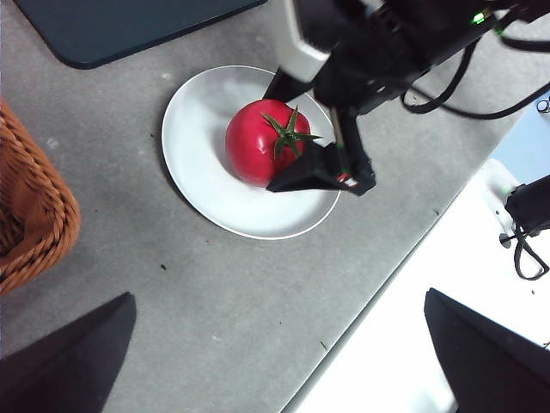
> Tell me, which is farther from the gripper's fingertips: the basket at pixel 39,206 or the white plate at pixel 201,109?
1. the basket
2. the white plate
2. the white plate
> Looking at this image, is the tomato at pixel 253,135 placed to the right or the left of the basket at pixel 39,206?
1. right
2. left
1. right
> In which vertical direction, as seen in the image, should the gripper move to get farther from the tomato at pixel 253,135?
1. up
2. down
2. down
